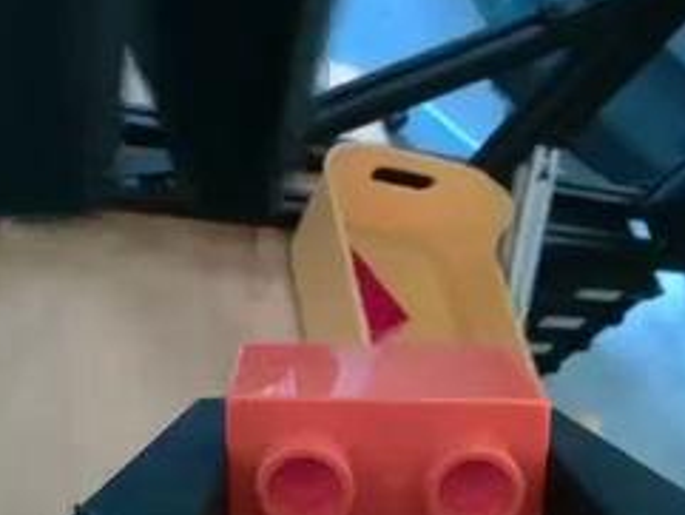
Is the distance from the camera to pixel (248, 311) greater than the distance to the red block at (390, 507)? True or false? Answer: true
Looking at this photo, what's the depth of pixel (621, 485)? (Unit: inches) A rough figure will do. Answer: 3 inches
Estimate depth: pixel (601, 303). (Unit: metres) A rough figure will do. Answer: 0.80 metres
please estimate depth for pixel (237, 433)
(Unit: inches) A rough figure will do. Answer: 3 inches
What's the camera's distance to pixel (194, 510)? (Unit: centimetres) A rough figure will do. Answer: 7 centimetres
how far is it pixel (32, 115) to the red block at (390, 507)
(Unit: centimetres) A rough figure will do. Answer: 5 centimetres
